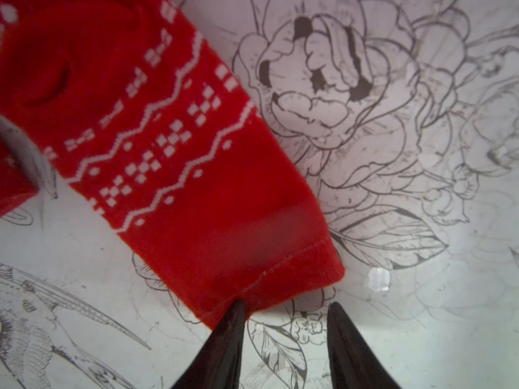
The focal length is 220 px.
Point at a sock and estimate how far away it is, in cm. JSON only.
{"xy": [110, 80], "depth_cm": 7.8}
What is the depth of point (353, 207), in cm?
9.0
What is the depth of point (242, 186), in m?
0.09
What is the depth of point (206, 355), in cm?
6.6
